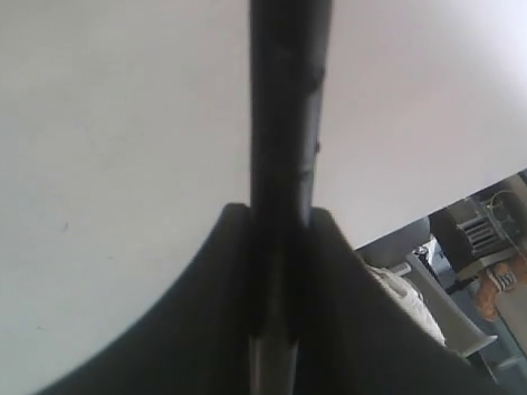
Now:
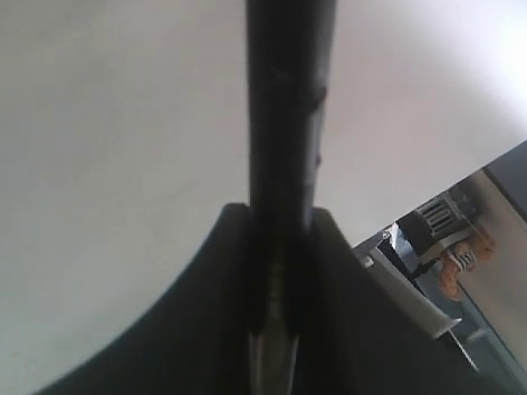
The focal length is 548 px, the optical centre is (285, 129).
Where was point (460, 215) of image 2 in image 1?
[503, 235]
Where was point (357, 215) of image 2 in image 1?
[417, 185]
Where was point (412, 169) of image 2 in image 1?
[475, 144]
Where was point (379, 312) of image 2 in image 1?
on the gripper
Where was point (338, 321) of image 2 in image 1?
on the gripper
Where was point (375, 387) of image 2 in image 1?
on the gripper
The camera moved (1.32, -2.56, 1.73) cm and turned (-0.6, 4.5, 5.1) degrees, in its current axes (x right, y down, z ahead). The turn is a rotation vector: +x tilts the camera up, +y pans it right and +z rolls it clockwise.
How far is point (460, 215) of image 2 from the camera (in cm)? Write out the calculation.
Same point in image 1: (503, 235)
Lens distortion: small
With the camera's turn undone = (503, 235) rotated by (0.6, -4.5, -5.1) degrees = (462, 209)
Disparity in y = 209 - 215 = -6 px, too small to triangulate
Estimated depth ≈ 249.7 cm
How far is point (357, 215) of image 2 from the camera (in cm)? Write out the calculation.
Same point in image 1: (417, 185)
Lens distortion: small
With the camera's turn undone = (417, 185) rotated by (0.6, -4.5, -5.1) degrees = (376, 169)
Disparity in y = 169 - 215 = -46 px
Pixels from centre = 169 - 129 = 40 px
Depth = (focal length · move down - pixels from centre · move ahead) / disparity = (548 · (-2.56) - 40 · 1.73) / (-46) = (-1402.88 - 69.2) / (-46) = -1472.08 / (-46) = 32.0 cm
